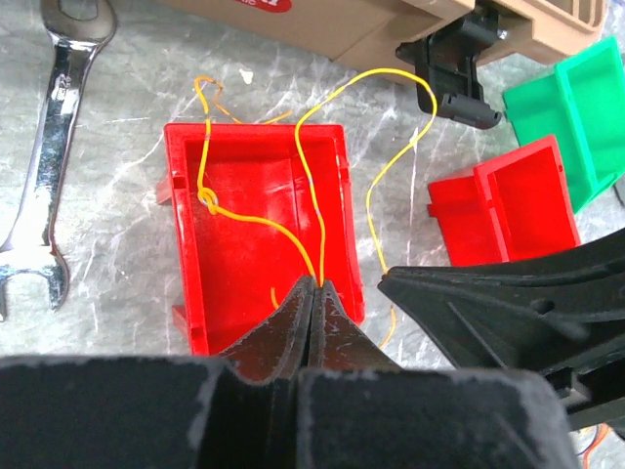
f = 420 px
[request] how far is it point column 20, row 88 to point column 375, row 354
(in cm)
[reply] 30.8 centimeters.
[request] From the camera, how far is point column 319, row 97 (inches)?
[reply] 14.9 inches.
